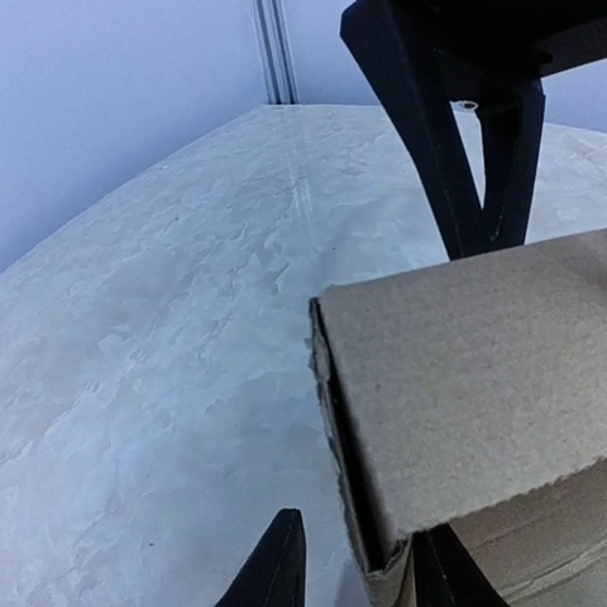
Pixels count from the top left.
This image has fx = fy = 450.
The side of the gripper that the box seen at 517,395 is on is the right.
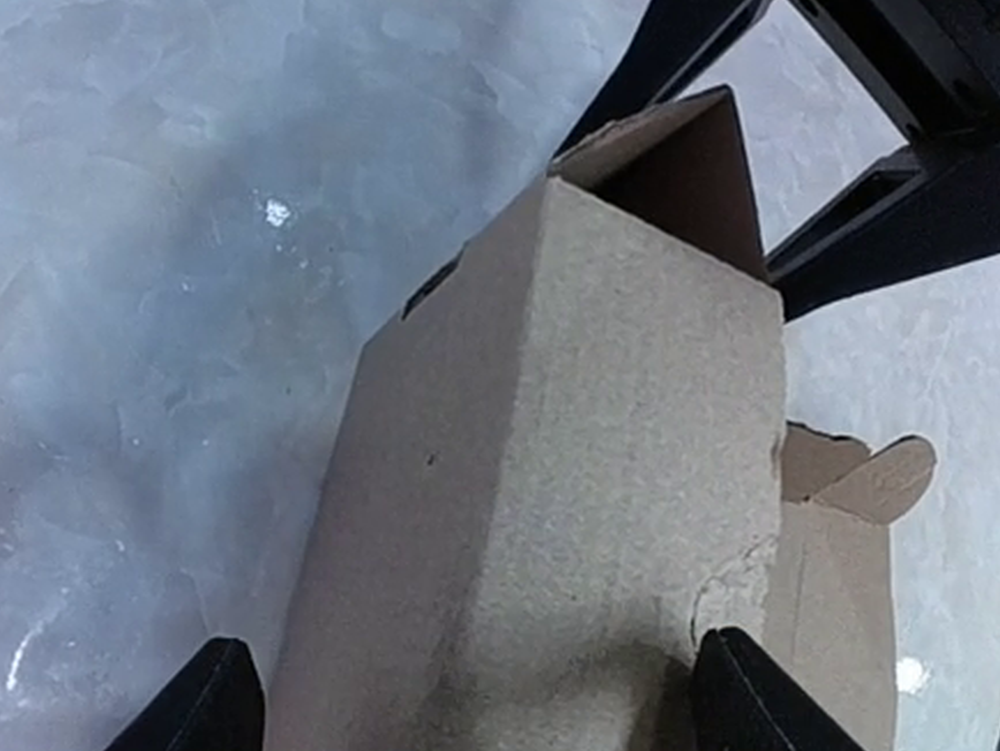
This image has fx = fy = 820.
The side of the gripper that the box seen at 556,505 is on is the right.
